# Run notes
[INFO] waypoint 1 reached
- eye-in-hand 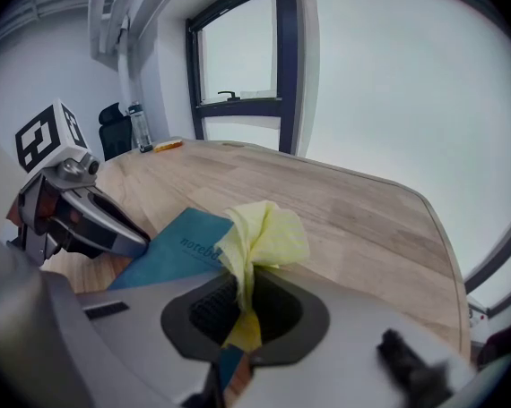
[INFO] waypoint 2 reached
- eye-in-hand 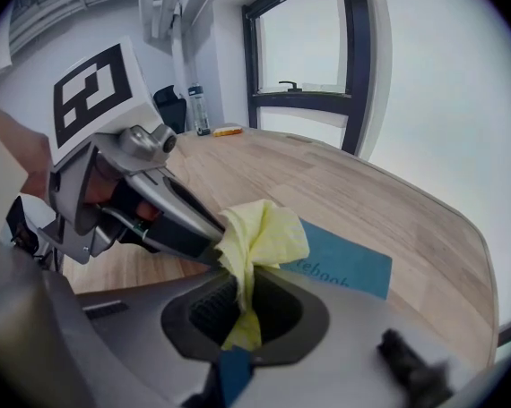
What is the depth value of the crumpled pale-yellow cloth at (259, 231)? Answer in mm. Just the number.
111
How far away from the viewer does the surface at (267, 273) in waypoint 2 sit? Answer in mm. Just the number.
91
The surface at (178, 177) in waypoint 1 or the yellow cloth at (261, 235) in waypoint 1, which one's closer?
yellow cloth at (261, 235) in waypoint 1
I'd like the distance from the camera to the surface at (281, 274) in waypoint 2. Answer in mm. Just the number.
88
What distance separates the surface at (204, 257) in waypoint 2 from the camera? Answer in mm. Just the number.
95
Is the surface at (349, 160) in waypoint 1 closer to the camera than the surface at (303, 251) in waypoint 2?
No
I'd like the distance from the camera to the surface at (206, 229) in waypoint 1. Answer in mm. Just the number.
155
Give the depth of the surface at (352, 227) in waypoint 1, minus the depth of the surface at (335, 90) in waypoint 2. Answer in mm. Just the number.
-379
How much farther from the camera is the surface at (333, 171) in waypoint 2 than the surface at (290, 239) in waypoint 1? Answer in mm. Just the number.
167
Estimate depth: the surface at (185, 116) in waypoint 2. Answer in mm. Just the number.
1151
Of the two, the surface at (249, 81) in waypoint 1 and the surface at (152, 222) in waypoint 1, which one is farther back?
surface at (249, 81) in waypoint 1
